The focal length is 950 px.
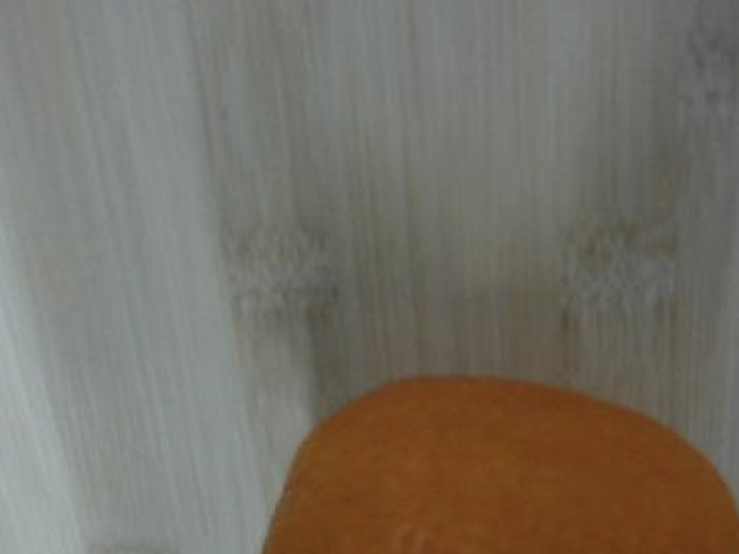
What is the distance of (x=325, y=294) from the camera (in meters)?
0.17

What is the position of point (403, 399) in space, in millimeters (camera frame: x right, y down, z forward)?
(5, 19, 148)

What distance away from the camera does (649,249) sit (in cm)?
15.5

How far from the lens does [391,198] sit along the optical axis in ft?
0.52

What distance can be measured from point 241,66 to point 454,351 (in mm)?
59

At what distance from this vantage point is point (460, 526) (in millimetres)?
117

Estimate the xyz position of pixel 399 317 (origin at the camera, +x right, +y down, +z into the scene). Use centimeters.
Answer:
(0.5, 0.7, 16.5)

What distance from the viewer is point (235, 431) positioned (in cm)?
17.9

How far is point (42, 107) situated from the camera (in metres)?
0.16

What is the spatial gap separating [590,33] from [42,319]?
0.351 feet

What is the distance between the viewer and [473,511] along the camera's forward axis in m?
0.12

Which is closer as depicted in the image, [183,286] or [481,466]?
[481,466]

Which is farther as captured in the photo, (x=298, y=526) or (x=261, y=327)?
(x=261, y=327)

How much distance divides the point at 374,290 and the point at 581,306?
0.117 feet

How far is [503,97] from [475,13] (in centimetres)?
1.3

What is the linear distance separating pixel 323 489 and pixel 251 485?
0.196 ft

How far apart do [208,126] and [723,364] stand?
0.313 feet

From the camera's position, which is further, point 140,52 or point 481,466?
point 140,52

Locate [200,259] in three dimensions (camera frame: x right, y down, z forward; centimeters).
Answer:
(-2.9, -0.3, 16.7)

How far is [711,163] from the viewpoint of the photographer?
149mm

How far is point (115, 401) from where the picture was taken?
0.591 feet
